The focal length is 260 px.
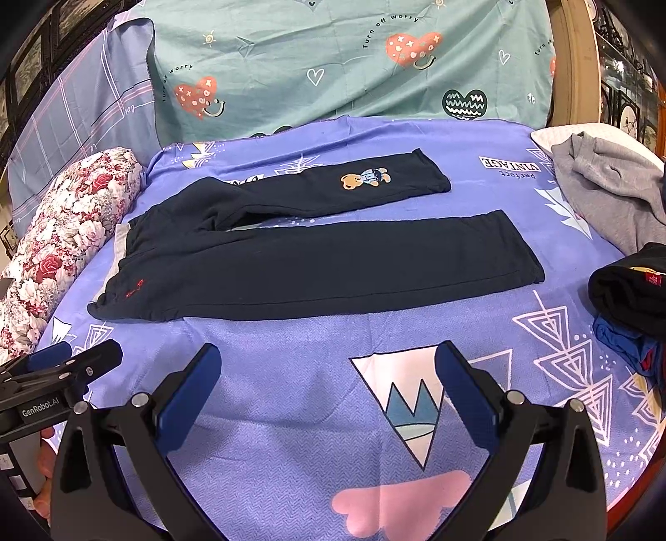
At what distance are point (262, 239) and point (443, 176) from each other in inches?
12.12

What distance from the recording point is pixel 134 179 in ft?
1.80

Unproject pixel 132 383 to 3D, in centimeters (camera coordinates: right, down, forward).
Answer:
(-22.4, 12.7, 20.6)

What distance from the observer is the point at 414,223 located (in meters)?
0.33

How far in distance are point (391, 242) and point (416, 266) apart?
1.91 inches

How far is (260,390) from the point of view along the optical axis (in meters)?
0.20

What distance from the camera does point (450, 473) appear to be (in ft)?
0.39

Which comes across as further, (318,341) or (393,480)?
(318,341)

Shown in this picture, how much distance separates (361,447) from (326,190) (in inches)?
14.46

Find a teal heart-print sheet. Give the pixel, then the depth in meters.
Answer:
[333,62], 0.485 meters

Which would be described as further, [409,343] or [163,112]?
[163,112]

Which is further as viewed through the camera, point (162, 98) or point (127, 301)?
point (162, 98)

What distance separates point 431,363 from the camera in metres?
0.20

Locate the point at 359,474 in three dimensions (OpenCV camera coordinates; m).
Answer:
(0.019, 0.136, 0.131)

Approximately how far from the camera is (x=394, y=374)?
0.642ft

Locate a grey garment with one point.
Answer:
[607, 183]

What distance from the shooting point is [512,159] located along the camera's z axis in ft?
1.45

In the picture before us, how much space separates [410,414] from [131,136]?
3.031 feet

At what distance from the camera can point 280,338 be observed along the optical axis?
0.24 m
